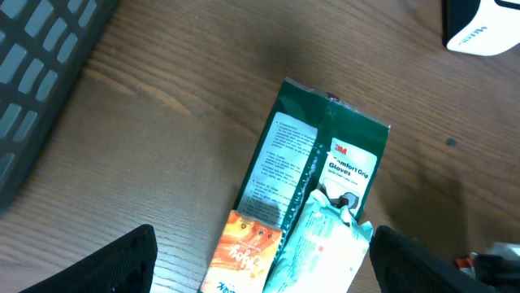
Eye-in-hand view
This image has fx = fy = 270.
**Question:** Sideways adjustment for the orange tissue packet at (249, 238)? No need to be exact.
**Answer:** 0.01 meters to the left

**Question:** Sideways adjustment for the pale green wipes packet at (326, 249)? No need to be exact.
**Answer:** 0.06 meters to the right

**Question:** Distance the end effector must still advance to draw level with the orange tissue packet at (249, 238)? No need to be exact.
**Answer:** 0.10 meters

**Question:** Robot self-check: advance 0.21 meters in gripper direction; still short of the pale green wipes packet at (326, 249)? Return a boolean.
**Answer:** false

